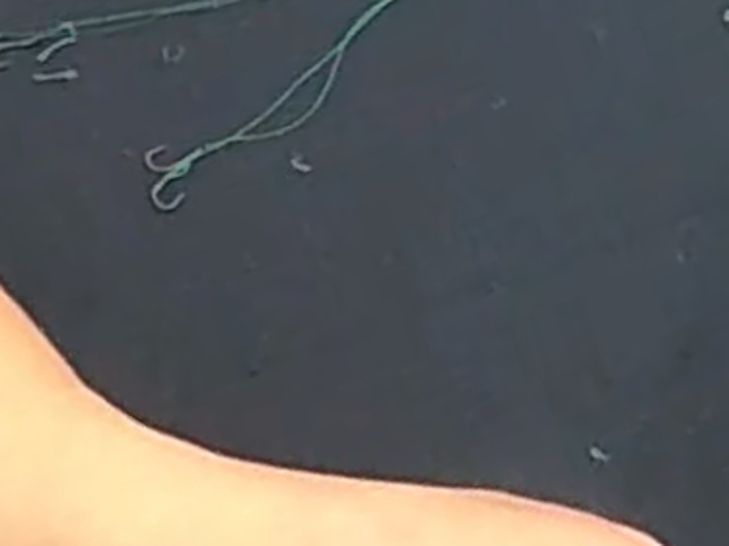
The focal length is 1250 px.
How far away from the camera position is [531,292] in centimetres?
26.3

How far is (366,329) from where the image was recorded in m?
0.261

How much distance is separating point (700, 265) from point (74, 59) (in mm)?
158

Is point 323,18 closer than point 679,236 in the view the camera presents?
No

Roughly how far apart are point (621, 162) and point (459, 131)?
3.7 centimetres

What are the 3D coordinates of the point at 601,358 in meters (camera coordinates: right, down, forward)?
(0.048, 0.017, 0.254)

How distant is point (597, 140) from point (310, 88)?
6.9 cm

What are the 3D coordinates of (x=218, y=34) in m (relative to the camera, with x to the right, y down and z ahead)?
(-0.037, -0.060, 0.309)

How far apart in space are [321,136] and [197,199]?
3.3cm

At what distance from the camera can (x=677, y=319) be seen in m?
0.258

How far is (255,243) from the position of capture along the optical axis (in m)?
0.275

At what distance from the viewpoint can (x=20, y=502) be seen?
161mm

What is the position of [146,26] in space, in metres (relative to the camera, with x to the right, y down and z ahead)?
(-0.055, -0.062, 0.310)

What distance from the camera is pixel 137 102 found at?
0.296 meters

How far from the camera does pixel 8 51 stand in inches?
12.16

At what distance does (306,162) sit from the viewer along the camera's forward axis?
0.285 meters

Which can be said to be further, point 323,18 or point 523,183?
point 323,18

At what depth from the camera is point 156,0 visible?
12.39 inches

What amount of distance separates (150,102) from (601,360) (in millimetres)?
122
